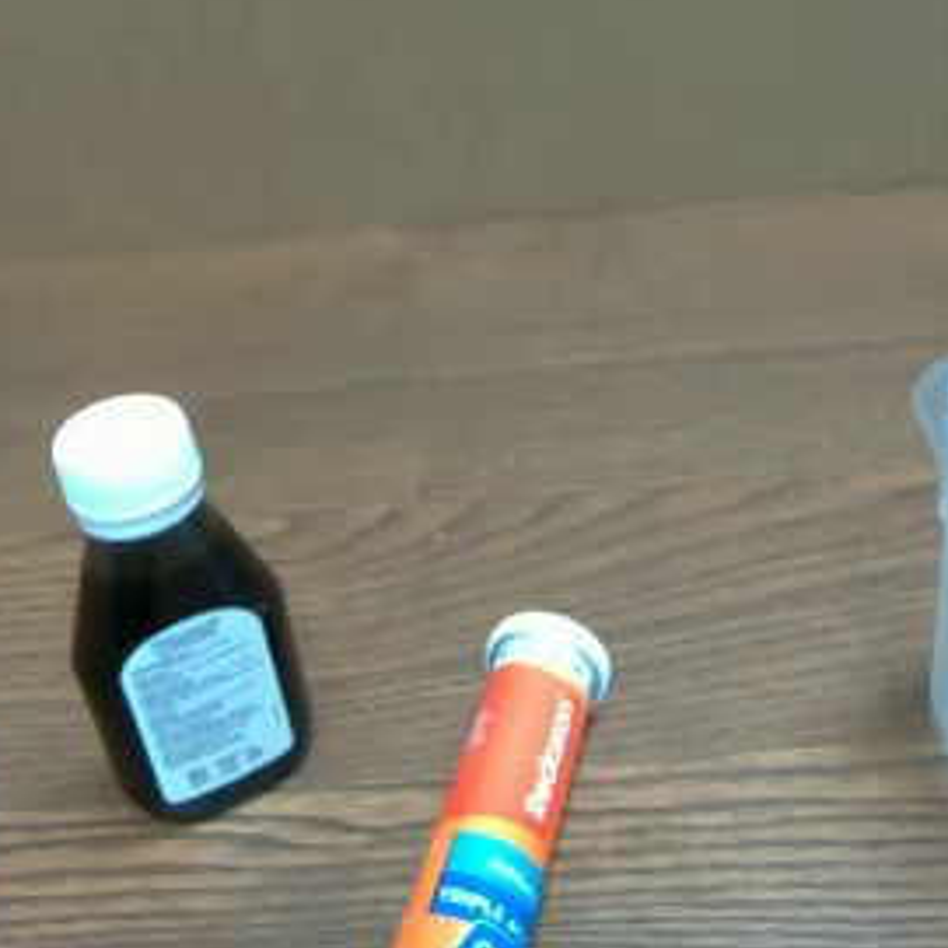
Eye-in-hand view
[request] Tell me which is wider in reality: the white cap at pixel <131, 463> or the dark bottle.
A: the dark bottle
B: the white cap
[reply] A
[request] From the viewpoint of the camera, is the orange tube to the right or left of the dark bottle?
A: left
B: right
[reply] B
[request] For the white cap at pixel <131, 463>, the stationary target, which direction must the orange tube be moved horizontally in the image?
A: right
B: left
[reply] B
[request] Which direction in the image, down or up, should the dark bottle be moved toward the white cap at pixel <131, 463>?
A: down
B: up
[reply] B
